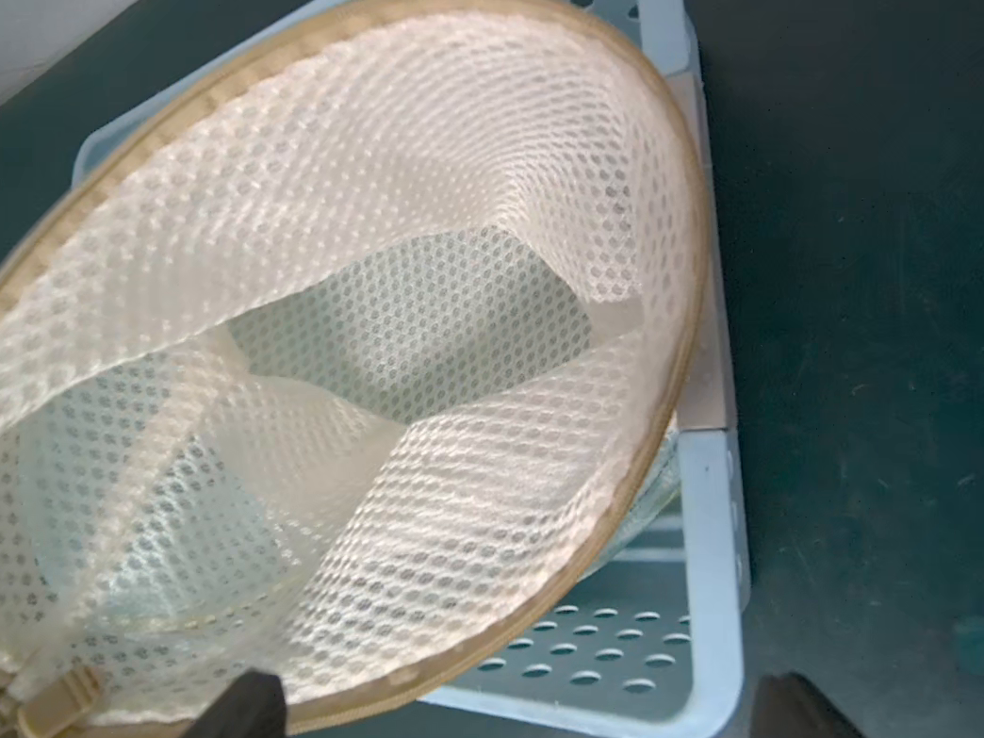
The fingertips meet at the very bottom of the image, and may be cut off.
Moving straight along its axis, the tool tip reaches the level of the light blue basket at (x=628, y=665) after 5.5cm.
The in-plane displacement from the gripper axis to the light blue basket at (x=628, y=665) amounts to 3.1cm to the right and 5.9cm down.
